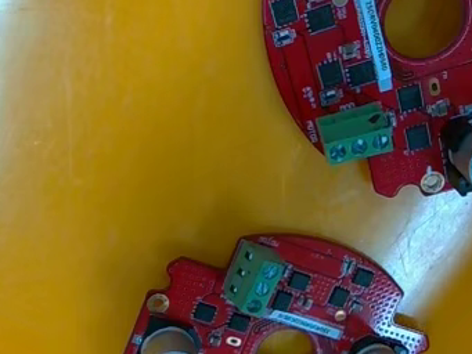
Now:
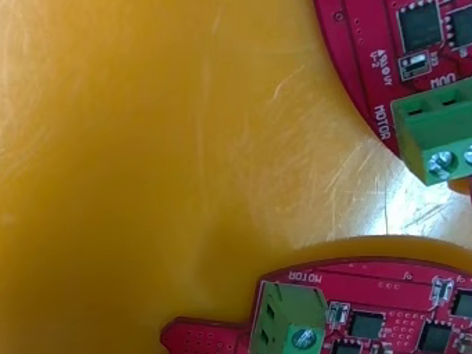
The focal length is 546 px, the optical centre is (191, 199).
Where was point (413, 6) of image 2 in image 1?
[325, 62]
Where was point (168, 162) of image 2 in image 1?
[179, 151]
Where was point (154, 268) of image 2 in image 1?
[167, 222]
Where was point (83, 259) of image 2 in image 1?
[122, 212]
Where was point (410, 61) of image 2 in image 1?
[326, 94]
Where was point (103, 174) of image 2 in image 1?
[139, 157]
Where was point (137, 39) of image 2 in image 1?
[164, 75]
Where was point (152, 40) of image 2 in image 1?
[173, 77]
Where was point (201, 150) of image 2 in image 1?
[200, 144]
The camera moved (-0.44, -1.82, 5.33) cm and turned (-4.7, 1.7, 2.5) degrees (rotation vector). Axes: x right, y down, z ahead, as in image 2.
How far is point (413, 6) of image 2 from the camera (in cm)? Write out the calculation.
In image 1: (325, 62)
Lens distortion: small
Corrected for the turn = (325, 62) rotated by (4.7, -1.7, -2.5) degrees = (304, 9)
Disparity in x = 304 − 413 = -109 px
Pixels from centre = 304 − 191 = 113 px
Depth = (focal length × move right − pixels from centre × move ahead) ÷ disparity = (546 × (-0.44) − 113 × 5.33) ÷ (-109) = (-240.24 − 602.29) ÷ (-109) = -842.53 ÷ (-109) = 7.7 cm
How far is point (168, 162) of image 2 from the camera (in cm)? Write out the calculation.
In image 1: (179, 151)
Lens distortion: small
Corrected for the turn = (179, 151) rotated by (4.7, -1.7, -2.5) degrees = (159, 106)
Disparity in y = 106 − 162 = -56 px
Pixels from centre = 106 − 199 = -93 px
Depth = (focal length × move down − pixels from centre × move ahead) ÷ disparity = (546 × (-1.82) − (-93) × 5.33) ÷ (-56) = (-993.72 − (-495.69)) ÷ (-56) = -498.03 ÷ (-56) = 8.9 cm
